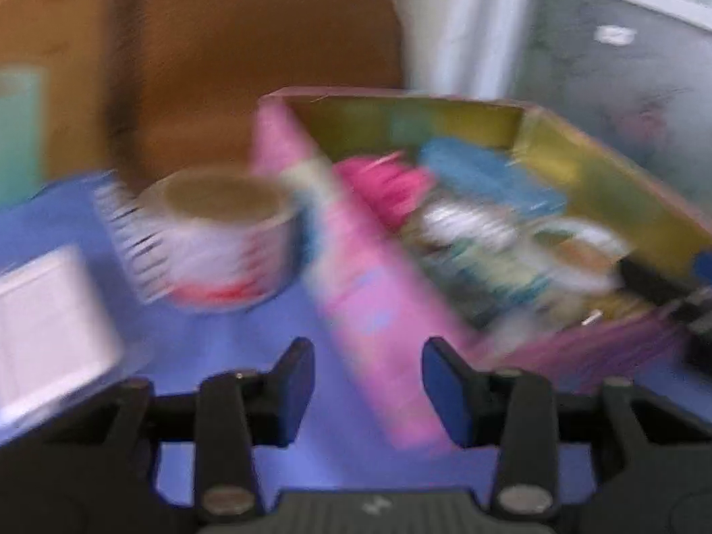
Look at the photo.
Question: If the hand sits mid-frame, which side of it, left or right, has more room to spare because of the wide patterned tape roll?
Answer: right

Question: Which image half, right or left, should the arm drop a lid in so it shares a side with the wide patterned tape roll?
Answer: left

Question: Using screen coordinates where y increases downward, is the dy needed to move a cursor from the white flat packet at 41,323 to the wide patterned tape roll negative or positive?
Answer: negative

